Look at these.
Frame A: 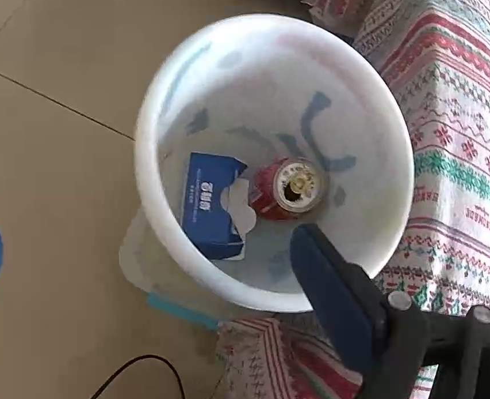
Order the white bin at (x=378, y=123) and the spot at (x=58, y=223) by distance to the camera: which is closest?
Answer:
The white bin at (x=378, y=123).
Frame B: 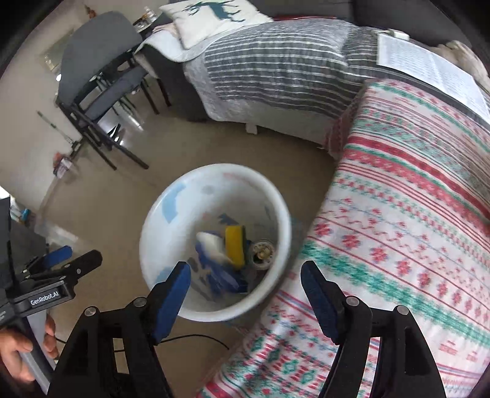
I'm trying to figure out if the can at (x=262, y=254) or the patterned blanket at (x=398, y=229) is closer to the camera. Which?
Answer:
The patterned blanket.
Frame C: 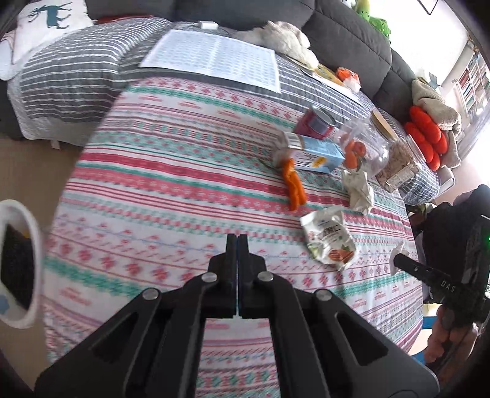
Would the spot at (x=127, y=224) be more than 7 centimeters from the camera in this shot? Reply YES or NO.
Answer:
YES.
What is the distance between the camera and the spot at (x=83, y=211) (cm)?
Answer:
15.8 centimeters.
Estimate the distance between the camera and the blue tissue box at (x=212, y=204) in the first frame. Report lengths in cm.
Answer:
34.4 centimeters.
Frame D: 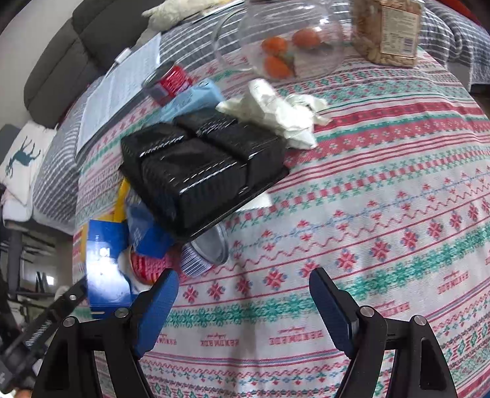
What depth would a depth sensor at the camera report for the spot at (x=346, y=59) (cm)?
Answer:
20.5 centimeters.
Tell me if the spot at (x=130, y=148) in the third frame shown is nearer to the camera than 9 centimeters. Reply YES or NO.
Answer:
NO.
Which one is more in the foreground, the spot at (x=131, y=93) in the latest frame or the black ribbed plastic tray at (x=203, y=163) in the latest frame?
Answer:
The black ribbed plastic tray at (x=203, y=163) in the latest frame.
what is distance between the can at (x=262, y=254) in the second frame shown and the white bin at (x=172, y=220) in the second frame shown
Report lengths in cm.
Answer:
14.1 centimeters.
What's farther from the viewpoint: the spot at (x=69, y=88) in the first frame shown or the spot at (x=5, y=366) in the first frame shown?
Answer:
The spot at (x=69, y=88) in the first frame shown.
